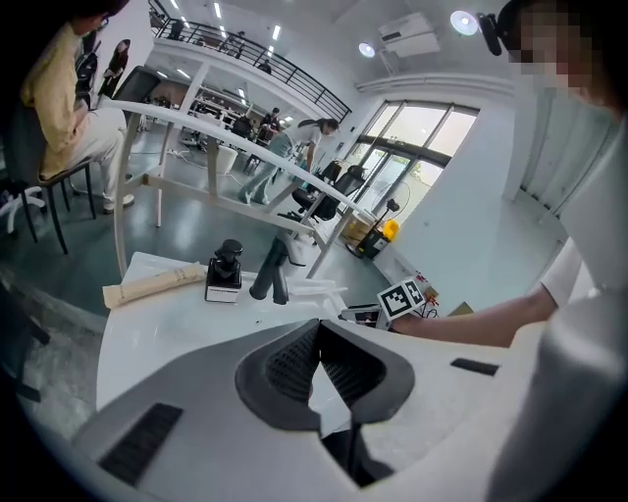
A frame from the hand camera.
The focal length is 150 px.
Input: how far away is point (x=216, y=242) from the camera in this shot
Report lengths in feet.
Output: 3.3
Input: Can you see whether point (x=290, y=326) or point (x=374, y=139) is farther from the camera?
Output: point (x=374, y=139)
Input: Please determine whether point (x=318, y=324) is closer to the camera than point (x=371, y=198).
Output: yes
